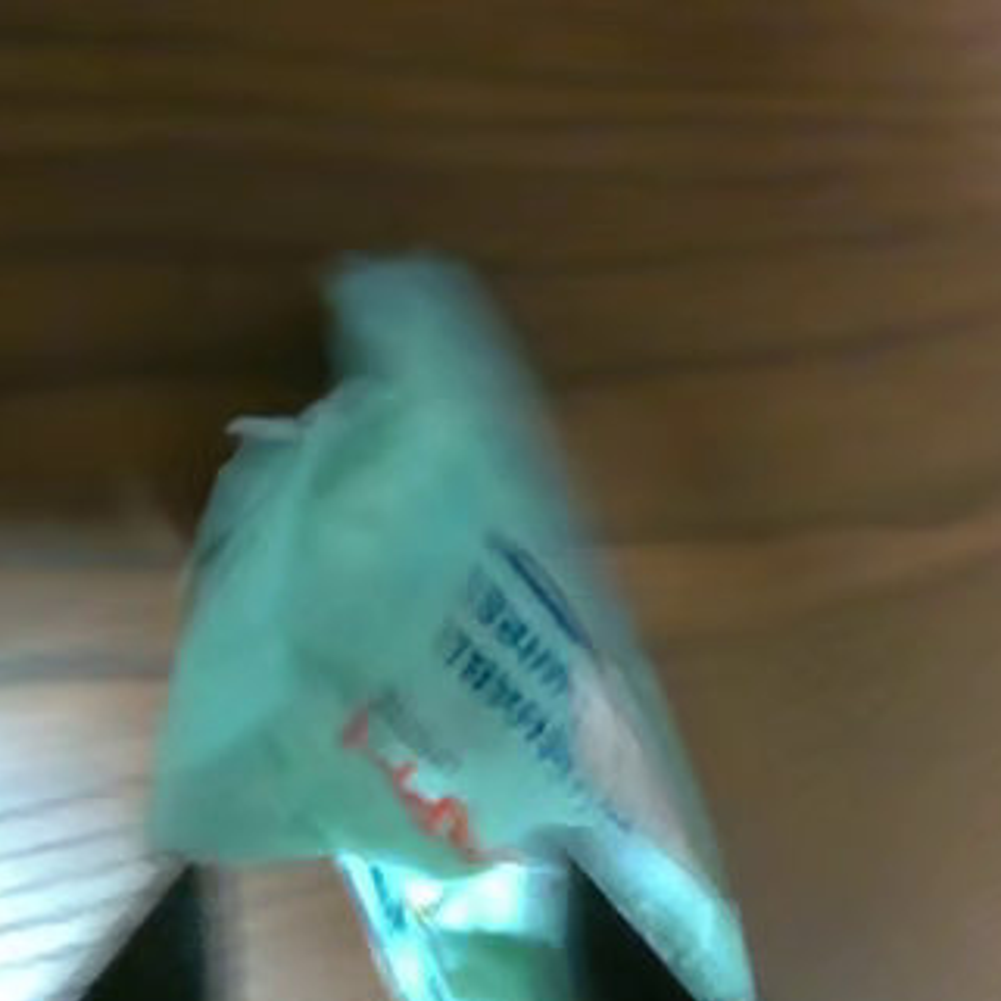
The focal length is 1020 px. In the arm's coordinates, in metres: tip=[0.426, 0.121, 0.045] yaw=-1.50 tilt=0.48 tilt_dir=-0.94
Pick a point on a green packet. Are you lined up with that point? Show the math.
Green packet: pixel (419, 734)
Where the gripper would land: (294, 851)
Error right in the image ≈ 0.013 m
Error up in the image ≈ 0.012 m
Image right, in the arm's axes = (cos(yaw), sin(yaw)) = (cos(-1.50), sin(-1.50)) = (0.071, -0.997)
Image up, in the arm's axes = (-sin(yaw), cos(yaw)) = (0.997, 0.071)
Move = error right · image right + error up · image up = 0.013 · (0.071, -0.997) + 0.012 · (0.997, 0.071) = (0.013, -0.012) m
Goal = tip + move = (0.426, 0.121) + (0.013, -0.012) = (0.439, 0.109) m
Distance to move = √(0.013² + (-0.012)²) = 0.018 m
Lined up (within 0.02 m)? 0.018 < 0.02, so yes
